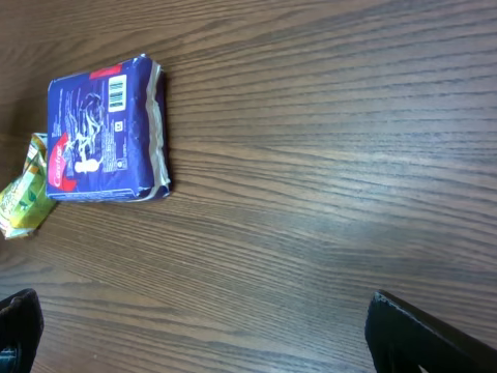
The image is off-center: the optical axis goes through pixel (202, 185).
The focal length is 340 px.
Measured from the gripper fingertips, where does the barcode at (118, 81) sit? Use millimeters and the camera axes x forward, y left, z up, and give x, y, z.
(208, 75, 129)

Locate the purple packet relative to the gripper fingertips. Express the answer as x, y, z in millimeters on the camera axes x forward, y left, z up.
(209, 86, 76)

